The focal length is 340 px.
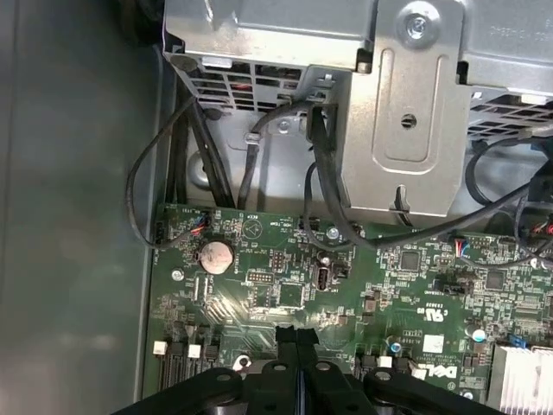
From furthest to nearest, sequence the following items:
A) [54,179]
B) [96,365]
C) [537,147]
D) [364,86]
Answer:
[537,147] > [96,365] > [364,86] > [54,179]

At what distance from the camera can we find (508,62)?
13.6 cm

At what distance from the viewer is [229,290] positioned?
218mm

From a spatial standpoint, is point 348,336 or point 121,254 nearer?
point 121,254

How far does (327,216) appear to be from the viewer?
0.224 meters

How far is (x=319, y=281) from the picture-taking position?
208 mm

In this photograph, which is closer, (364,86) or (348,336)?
(364,86)

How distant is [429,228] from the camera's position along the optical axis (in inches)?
8.35

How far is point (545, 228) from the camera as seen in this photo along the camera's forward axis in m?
0.219

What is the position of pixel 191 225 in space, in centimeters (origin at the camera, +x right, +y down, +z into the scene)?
(-5.3, 0.8, 21.5)

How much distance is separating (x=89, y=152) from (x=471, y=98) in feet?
0.523

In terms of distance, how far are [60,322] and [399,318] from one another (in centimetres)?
19.0

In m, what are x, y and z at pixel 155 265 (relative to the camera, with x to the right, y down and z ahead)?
(-0.077, 0.034, 0.216)

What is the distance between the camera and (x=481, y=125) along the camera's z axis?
0.649 feet

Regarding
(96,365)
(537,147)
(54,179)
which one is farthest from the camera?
(537,147)

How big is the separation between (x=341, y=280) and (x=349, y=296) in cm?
1.1

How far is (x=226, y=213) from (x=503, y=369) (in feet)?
0.665

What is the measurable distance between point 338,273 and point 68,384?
0.492 ft

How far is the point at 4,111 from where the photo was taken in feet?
0.283

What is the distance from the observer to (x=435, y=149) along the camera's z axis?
0.134m

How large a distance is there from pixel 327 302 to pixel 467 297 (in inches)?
3.66

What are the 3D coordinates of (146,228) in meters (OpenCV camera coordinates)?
(-0.077, 0.010, 0.203)

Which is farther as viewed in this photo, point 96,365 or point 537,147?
point 537,147
